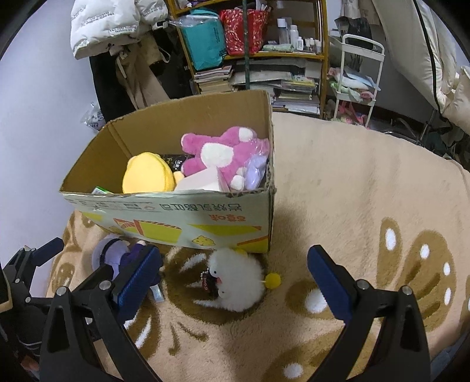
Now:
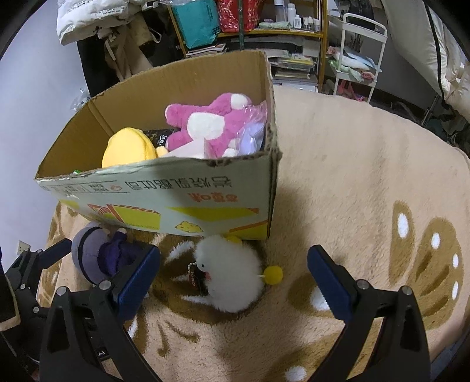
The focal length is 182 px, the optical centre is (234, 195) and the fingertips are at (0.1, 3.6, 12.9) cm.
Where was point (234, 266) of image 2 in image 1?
[241, 271]
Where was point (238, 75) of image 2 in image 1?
[246, 111]
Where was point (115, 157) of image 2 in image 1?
[137, 178]
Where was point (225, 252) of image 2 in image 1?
[233, 262]
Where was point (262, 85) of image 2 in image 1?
[265, 119]
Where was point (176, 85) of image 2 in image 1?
[191, 117]
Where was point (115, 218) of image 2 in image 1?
[137, 232]
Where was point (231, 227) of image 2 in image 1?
[239, 241]
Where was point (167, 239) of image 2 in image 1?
[182, 252]
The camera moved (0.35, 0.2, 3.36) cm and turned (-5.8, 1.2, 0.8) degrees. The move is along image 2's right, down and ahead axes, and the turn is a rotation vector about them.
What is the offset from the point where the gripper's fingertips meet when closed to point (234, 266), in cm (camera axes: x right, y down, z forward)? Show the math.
In image 1: (241, 271)
Lens distortion: too large to triangulate
Estimated depth ≈ 12.1 cm
Right of the camera ≈ 0.0 cm
Down from the camera ≈ 5.0 cm
Offset = (right, down, depth) - fingertips = (0.0, 5.0, 12.1) - (0.1, 3.6, 12.9) = (-0.1, 1.4, -0.8) cm
If I closed now, would that point be between the fingertips? maybe
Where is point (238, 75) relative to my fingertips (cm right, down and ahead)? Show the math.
In image 1: (246, 111)
Lens distortion: too large to triangulate
Estimated depth ≈ 15.6 cm
Right of the camera ≈ 0.5 cm
Down from the camera ≈ -12.1 cm
Offset = (right, down, depth) - fingertips = (0.5, -12.1, 15.6) - (0.1, 3.6, 12.9) = (0.4, -15.7, 2.7) cm
If I closed now, would that point be between the fingertips? no
